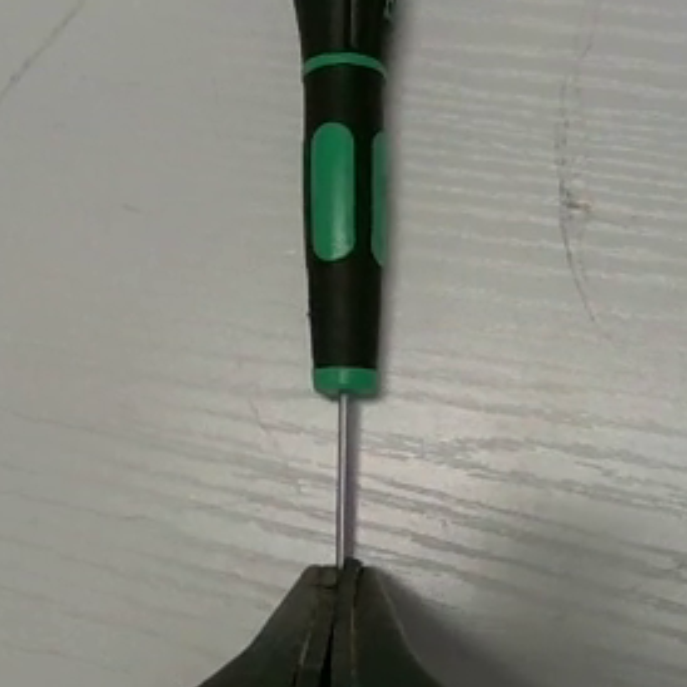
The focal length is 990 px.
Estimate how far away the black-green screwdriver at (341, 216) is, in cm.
15.5
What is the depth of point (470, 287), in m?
0.153
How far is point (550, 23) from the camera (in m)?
0.155
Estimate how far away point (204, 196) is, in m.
0.161
